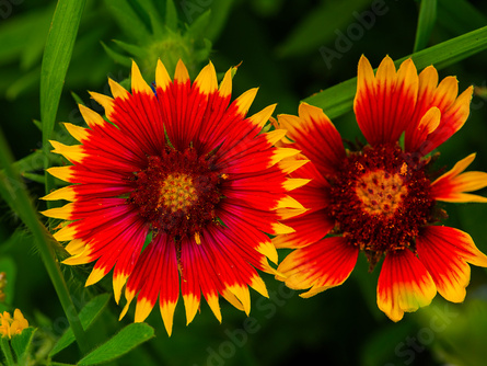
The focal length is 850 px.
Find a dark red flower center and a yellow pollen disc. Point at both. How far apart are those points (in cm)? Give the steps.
Dark red flower center: at (380, 199), depth ≈ 18.1 cm
Yellow pollen disc: at (381, 192), depth ≈ 18.1 cm
Difference in the image plane ≈ 0.2 cm
Depth difference = 18.1 − 18.1 = 0.0 cm
Total distance = √(difference in the image plane² + depth difference²) = √(0.2² + 0.0²) = 0.2 cm
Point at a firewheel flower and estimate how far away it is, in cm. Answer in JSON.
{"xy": [175, 192], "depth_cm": 18.1}
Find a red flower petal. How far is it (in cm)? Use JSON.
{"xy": [155, 281], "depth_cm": 17.6}
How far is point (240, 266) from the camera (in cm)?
17.4
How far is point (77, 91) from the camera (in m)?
0.261
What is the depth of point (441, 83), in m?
0.173
